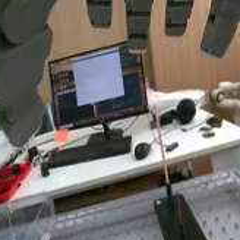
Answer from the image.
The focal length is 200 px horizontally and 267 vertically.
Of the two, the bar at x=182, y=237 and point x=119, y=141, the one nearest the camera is the bar at x=182, y=237.
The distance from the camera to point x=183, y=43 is 104.4 inches.
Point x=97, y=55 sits 44.8 inches from the camera.
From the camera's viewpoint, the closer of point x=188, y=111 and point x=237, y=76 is point x=188, y=111.
